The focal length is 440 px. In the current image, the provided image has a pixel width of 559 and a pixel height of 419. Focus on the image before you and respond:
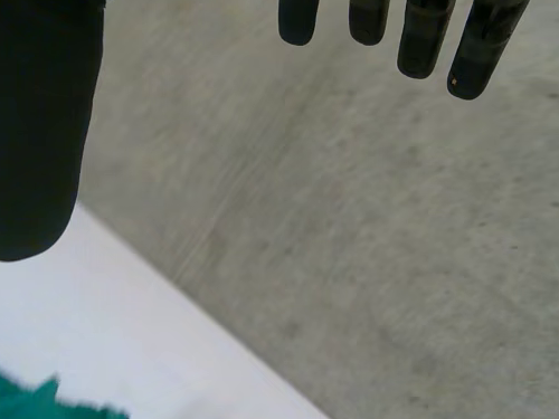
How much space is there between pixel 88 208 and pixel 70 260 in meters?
0.20

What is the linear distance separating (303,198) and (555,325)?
0.39 metres

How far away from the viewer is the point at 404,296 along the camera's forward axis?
2.117ft

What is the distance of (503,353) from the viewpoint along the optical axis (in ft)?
1.99

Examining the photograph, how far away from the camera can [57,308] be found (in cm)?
52.5

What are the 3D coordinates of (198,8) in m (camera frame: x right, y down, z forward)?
(-0.137, -0.342, 0.735)

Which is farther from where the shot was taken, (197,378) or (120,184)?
(120,184)

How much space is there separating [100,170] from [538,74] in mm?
719

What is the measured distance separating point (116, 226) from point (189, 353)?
301 mm

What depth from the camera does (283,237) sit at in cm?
69.9

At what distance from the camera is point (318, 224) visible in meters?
0.68

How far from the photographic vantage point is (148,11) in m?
0.77

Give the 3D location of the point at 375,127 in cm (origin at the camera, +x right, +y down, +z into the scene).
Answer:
(14.2, -12.2, 65.4)

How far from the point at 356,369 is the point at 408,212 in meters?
0.25

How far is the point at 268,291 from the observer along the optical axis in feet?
2.32

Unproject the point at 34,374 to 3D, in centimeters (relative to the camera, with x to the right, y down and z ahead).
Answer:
(-23.6, 15.9, 42.6)

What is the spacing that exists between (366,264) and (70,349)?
0.41 m

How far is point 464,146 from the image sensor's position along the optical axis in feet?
2.02

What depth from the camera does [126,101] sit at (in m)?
0.78
